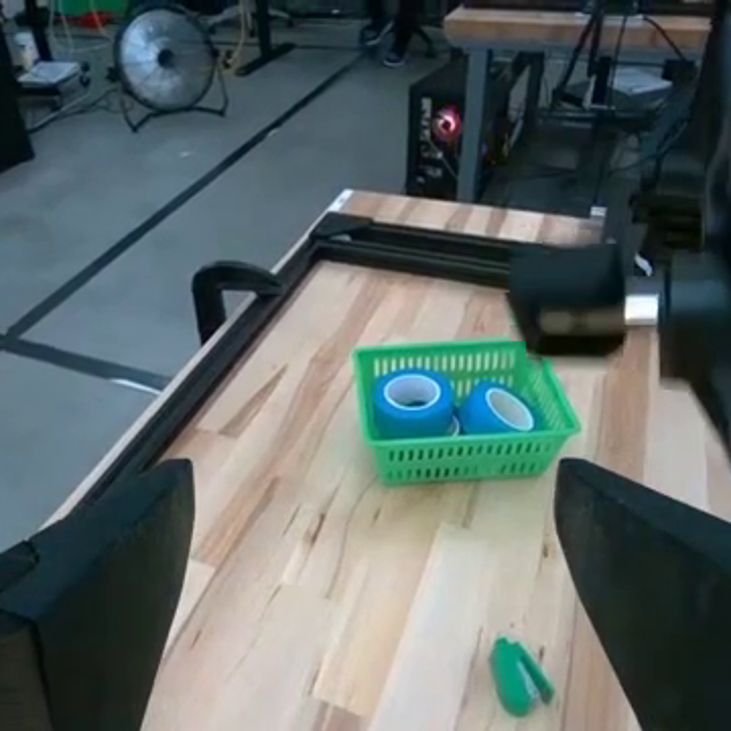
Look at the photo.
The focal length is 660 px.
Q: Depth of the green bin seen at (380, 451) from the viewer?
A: 46.5 centimetres
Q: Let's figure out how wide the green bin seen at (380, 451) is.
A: 15.3 centimetres
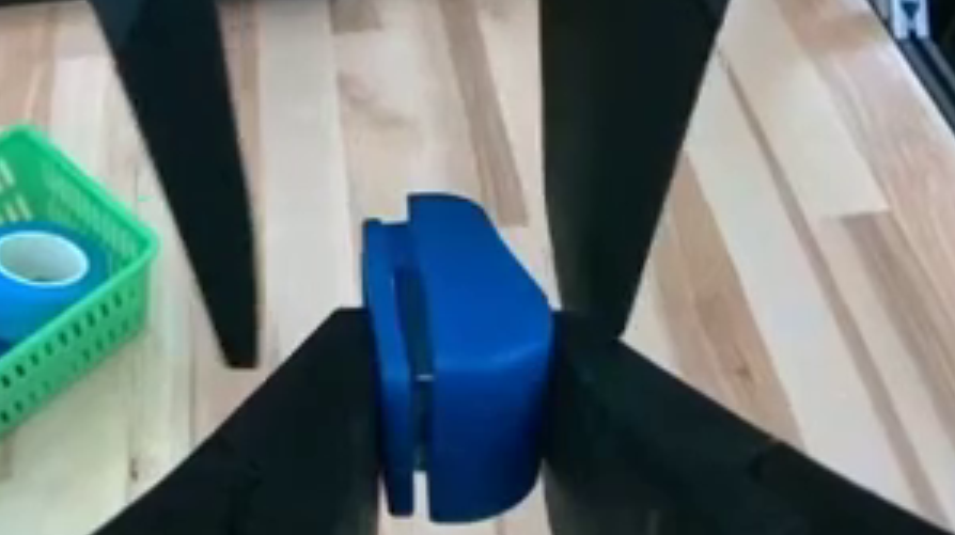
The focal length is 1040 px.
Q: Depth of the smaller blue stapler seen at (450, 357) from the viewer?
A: 8.9 centimetres
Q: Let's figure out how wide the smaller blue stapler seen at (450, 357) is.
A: 1.6 centimetres
